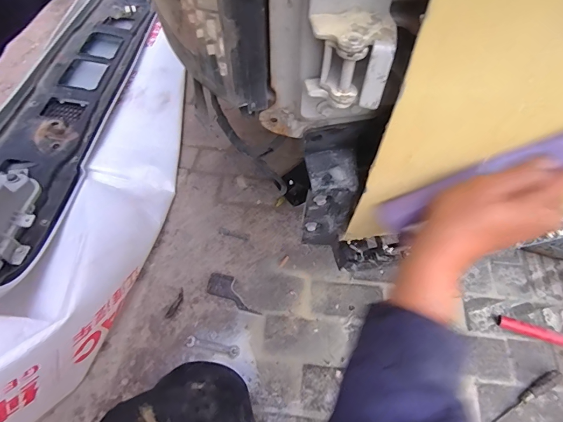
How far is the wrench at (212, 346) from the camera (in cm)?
82.8
